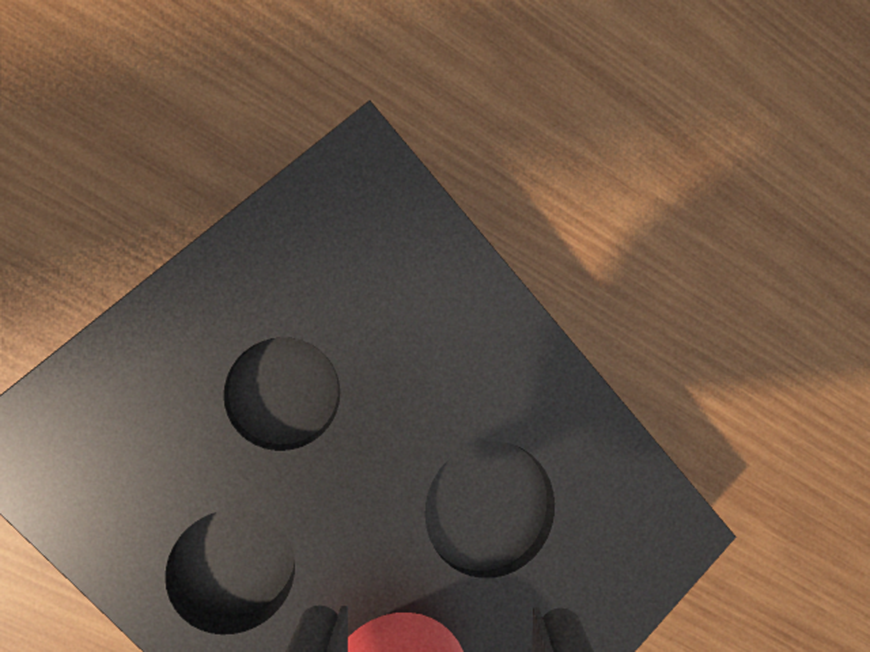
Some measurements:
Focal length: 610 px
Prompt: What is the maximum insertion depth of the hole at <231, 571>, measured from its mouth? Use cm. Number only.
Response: 1.3

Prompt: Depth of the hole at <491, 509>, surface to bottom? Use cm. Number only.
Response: 0.6

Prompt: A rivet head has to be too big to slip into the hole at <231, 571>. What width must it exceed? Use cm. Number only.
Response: 3.5

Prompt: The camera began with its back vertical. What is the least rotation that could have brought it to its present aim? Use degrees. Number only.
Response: 78

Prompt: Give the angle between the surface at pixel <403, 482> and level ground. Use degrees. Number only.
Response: 0

